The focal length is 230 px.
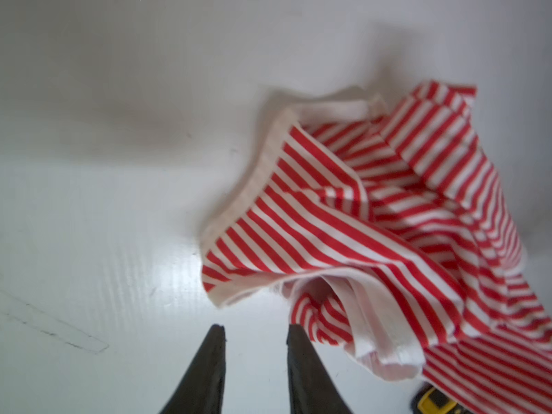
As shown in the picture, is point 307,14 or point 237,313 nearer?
point 307,14

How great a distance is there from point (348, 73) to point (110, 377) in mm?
274

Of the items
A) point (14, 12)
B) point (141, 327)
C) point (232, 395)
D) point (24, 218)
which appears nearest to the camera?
point (14, 12)

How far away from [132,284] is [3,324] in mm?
76

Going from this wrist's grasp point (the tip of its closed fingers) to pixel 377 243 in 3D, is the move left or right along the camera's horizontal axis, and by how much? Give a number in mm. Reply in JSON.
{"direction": "right", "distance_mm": 61}

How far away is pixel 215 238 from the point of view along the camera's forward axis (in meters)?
0.15

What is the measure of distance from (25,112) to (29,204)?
0.152ft

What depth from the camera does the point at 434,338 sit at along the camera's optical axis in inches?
5.15

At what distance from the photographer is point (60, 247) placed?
0.13m

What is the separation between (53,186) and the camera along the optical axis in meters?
0.12

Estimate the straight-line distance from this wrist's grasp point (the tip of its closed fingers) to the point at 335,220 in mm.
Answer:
69

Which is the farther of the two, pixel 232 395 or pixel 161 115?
pixel 232 395

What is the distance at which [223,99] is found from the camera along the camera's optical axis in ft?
0.46

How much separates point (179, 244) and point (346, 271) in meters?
0.11

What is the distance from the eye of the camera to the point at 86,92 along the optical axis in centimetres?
11.4

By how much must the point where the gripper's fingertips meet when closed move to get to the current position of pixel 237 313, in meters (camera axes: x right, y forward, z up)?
(-0.024, 0.099, -0.033)

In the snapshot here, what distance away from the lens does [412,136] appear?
0.14m

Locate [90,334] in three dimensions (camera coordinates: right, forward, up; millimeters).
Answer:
(-131, 153, -84)

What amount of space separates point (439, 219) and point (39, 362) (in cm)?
26.8

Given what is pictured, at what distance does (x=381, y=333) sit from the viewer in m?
0.13

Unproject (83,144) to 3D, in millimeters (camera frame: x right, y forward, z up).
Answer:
(-108, 120, 32)

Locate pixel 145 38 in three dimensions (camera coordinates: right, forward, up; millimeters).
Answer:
(-70, 117, 84)

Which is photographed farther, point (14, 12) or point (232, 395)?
point (232, 395)

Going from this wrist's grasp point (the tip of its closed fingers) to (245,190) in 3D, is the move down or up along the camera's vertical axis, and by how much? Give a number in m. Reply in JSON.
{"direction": "up", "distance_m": 0.062}

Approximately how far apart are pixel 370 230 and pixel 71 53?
0.573ft

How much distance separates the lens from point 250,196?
155 mm

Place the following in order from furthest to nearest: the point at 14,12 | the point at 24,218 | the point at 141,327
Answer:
the point at 141,327, the point at 24,218, the point at 14,12
